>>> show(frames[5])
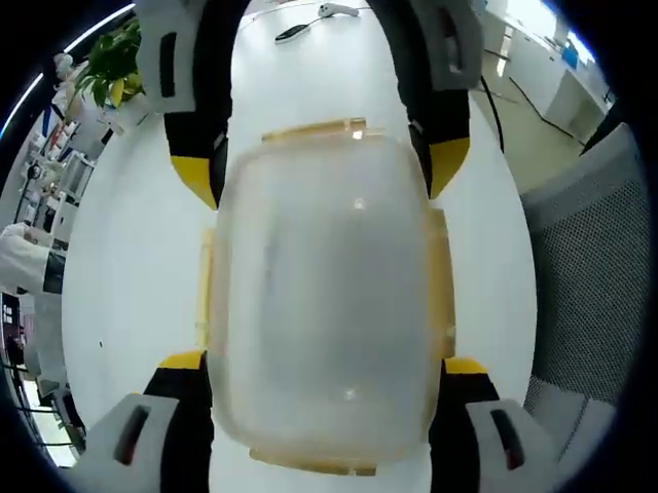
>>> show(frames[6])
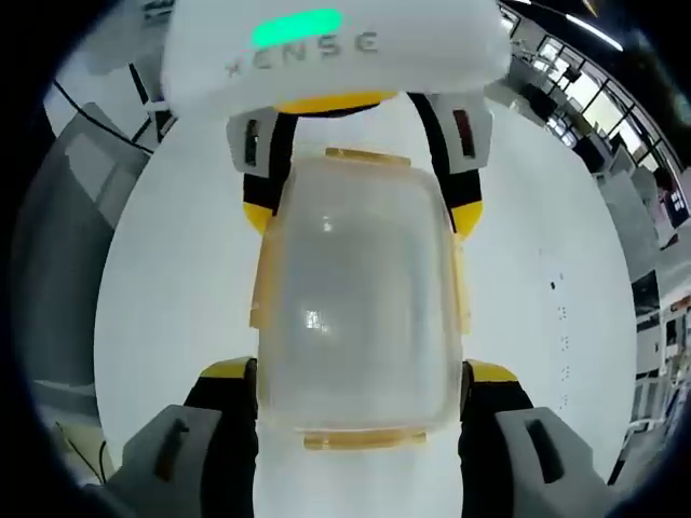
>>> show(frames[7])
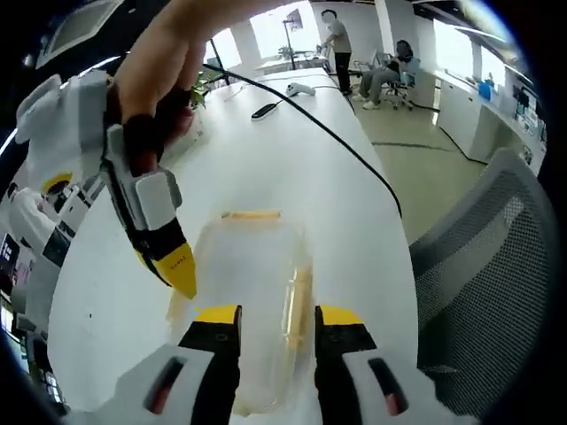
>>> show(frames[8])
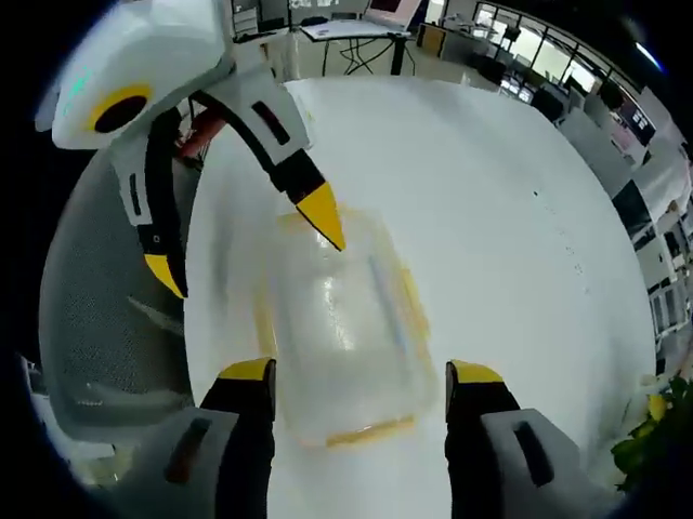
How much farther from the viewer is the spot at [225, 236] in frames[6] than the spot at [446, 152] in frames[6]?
10.5 centimetres.

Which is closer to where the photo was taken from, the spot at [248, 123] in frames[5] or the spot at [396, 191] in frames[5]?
The spot at [396, 191] in frames[5].

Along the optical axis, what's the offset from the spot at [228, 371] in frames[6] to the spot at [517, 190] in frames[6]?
19.7 centimetres.

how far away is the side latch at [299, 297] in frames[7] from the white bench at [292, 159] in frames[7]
25.5 centimetres.

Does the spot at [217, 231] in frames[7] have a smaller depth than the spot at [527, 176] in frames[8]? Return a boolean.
True

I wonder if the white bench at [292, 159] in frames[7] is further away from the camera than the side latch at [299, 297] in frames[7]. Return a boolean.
True

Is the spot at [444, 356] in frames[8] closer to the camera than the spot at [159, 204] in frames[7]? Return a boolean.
False

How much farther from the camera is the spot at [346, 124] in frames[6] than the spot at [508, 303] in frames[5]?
14.0 centimetres.

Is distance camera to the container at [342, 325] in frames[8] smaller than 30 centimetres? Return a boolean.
True

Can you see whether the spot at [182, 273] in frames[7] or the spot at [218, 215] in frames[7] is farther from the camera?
The spot at [218, 215] in frames[7].

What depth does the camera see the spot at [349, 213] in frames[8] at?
27.7 centimetres.

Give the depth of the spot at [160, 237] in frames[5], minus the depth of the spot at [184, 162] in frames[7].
-26.0 centimetres.

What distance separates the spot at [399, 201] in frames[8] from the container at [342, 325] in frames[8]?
17.2 centimetres.

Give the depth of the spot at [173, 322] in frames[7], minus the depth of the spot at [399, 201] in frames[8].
-9.1 centimetres.

